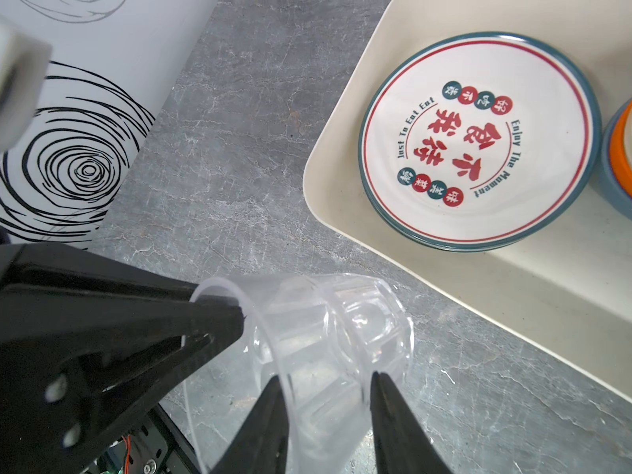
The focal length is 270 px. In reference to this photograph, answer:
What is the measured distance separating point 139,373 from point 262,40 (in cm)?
46.3

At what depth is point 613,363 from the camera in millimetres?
203

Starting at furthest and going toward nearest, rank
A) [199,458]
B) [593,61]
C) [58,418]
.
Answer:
[199,458]
[593,61]
[58,418]

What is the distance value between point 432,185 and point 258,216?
0.733 ft

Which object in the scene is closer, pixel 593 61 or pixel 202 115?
pixel 593 61

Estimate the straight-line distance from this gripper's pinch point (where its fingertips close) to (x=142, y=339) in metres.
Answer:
0.068

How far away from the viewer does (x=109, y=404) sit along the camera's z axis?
0.355ft

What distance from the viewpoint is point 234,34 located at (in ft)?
1.477

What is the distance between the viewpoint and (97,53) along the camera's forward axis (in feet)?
1.468

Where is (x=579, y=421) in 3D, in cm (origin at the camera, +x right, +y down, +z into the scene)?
(21.9, 14.3, 20.8)

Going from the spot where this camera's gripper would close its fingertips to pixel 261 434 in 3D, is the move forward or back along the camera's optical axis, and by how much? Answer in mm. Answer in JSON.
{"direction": "back", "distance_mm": 28}

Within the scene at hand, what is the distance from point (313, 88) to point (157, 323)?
0.354 metres

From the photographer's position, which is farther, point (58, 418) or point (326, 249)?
point (326, 249)

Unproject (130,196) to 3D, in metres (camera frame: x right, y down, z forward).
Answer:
(-0.322, -0.065, 0.478)

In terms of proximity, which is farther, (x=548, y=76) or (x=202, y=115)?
(x=202, y=115)

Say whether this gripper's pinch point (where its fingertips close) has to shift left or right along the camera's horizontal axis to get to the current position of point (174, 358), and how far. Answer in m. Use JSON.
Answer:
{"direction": "left", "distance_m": 0.065}

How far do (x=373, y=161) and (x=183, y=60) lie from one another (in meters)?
0.487

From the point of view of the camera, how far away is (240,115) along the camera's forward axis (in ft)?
1.355

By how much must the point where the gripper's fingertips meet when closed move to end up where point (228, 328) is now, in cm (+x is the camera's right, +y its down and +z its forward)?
(-4.4, -1.0, 3.0)

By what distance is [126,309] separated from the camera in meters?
0.098

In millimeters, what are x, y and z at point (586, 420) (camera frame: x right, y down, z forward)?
(223, 141, 207)

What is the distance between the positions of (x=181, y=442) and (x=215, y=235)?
0.253 metres

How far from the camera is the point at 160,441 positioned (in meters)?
0.347

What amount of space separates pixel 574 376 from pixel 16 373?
34.1cm

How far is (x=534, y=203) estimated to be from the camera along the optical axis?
0.215 meters

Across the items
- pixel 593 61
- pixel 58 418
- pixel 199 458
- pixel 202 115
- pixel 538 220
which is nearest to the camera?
pixel 58 418

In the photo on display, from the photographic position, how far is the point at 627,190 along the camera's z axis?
0.183m
